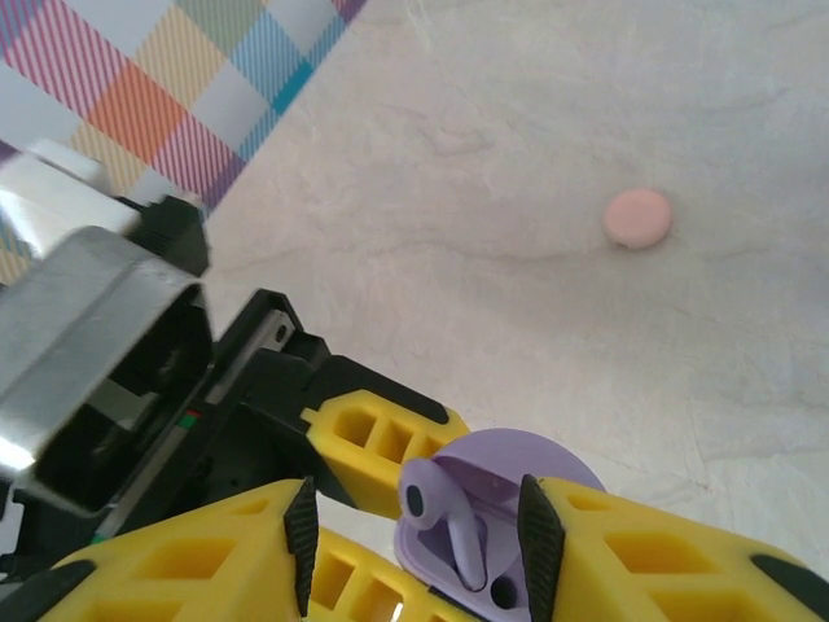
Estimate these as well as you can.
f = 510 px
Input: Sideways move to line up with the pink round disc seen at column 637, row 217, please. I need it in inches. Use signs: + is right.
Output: 6.9
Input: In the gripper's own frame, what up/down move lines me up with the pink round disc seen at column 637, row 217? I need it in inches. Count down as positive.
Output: 1.4
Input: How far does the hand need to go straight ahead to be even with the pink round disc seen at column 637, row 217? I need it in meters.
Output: 0.321
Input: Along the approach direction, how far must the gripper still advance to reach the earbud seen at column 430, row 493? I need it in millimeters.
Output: 14
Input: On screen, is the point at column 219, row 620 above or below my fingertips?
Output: below
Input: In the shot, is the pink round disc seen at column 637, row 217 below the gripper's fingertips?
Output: no
